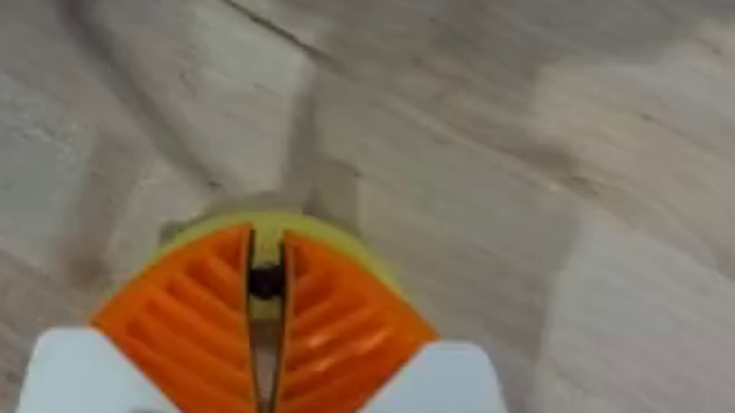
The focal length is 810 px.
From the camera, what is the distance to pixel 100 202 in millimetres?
221

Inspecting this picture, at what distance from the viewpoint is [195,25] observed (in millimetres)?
216

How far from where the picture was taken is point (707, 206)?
0.24 metres

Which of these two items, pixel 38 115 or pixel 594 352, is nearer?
pixel 38 115

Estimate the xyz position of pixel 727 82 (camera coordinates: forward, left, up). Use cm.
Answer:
(23.4, -9.4, 3.3)

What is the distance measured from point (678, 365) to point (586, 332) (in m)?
0.03

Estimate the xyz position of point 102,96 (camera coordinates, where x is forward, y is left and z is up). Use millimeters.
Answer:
(216, 73, 31)

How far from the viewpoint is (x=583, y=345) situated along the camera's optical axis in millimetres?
244

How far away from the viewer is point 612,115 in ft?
0.76

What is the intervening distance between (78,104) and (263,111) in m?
0.05

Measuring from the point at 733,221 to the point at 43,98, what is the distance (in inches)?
7.65

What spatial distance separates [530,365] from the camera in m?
0.24

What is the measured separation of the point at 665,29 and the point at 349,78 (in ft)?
0.27

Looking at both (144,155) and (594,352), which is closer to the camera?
(144,155)

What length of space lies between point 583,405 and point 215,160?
129 mm

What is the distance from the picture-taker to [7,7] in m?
0.21

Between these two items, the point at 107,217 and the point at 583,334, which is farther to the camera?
the point at 583,334

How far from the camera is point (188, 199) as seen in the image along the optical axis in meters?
0.22

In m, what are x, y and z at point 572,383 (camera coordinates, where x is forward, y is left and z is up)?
(0.246, -0.059, -0.052)

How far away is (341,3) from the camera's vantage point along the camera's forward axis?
21.9 centimetres

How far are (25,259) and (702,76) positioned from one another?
194 mm
